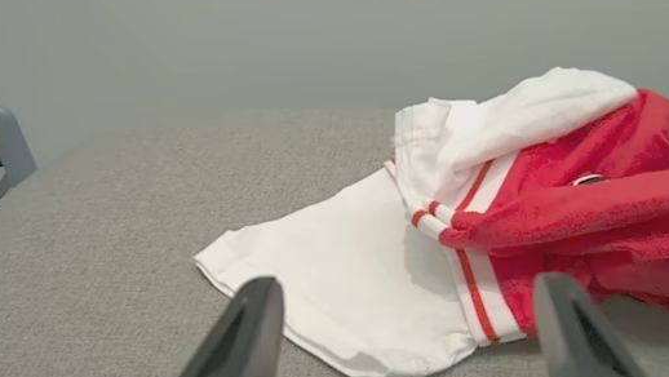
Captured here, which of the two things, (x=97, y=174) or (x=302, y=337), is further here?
(x=97, y=174)

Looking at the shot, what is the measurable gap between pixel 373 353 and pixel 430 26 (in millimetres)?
533

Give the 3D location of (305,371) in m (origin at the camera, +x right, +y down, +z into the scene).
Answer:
(-0.010, 0.069, 0.242)

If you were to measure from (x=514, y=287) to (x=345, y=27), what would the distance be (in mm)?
540

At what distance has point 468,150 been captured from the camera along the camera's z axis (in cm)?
25.6

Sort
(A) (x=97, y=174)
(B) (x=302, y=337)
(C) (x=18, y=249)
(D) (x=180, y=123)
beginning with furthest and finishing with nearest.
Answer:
(D) (x=180, y=123) > (A) (x=97, y=174) > (C) (x=18, y=249) > (B) (x=302, y=337)

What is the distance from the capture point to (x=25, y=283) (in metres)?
0.327

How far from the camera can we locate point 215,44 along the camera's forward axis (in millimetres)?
775

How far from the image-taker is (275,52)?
2.497ft

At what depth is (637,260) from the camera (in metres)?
0.207

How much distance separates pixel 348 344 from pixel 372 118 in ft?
0.765

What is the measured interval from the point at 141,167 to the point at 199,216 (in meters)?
0.092

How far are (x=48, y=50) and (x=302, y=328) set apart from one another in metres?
0.696

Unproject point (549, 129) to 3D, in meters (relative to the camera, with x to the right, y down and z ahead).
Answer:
(0.092, -0.025, 0.267)

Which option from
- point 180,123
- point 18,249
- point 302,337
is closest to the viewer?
point 302,337

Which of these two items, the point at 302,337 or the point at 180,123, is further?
the point at 180,123

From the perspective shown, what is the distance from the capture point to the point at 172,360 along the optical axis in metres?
0.259

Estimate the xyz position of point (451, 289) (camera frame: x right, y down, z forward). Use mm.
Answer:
(48, 43, 261)

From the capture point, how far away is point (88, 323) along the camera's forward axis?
289 mm

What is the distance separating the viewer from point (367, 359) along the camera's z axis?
0.235m

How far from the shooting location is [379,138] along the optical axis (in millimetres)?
417

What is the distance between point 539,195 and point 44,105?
78.8 cm
